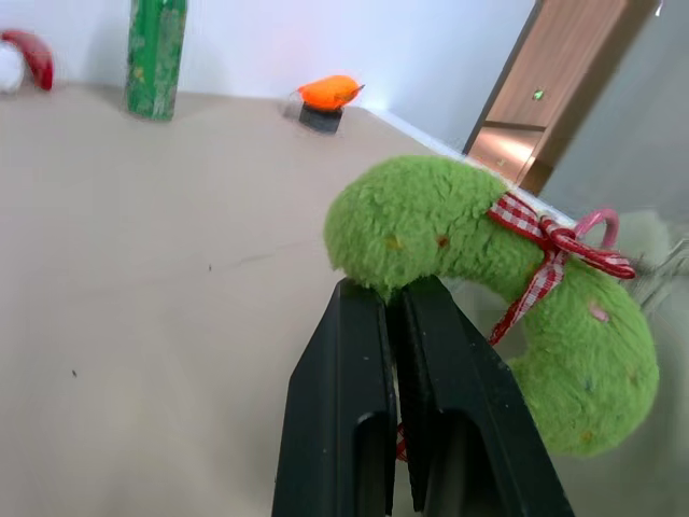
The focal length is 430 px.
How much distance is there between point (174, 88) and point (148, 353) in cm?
37.3

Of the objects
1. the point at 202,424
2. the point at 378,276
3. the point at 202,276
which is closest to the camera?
the point at 378,276

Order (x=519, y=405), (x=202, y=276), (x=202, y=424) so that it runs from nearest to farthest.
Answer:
1. (x=519, y=405)
2. (x=202, y=424)
3. (x=202, y=276)

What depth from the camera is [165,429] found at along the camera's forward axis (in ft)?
0.67

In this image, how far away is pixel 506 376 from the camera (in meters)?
0.07

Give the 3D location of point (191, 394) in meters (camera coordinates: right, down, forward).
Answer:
(-0.084, 0.072, 0.224)

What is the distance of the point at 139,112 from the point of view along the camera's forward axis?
0.48 metres

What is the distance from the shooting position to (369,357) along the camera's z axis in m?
0.07

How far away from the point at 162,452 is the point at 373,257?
0.17 meters

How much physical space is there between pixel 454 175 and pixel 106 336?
22.4cm

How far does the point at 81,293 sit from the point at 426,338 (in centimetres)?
25.6

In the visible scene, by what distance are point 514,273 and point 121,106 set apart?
542 mm

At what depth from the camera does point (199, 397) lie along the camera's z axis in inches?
8.82

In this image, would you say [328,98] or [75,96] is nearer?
[75,96]

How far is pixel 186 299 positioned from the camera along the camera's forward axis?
0.28 m

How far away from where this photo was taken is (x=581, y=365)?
3.58 inches

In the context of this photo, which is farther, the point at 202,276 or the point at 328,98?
the point at 328,98

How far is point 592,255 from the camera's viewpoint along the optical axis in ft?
0.29

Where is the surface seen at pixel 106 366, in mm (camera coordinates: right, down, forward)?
(-129, 57, 222)

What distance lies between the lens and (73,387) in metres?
0.21

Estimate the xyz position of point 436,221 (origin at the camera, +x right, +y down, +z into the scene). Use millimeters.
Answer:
(18, -8, 88)

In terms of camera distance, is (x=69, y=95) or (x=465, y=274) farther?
(x=69, y=95)

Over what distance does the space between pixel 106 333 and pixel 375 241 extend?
21.4 centimetres
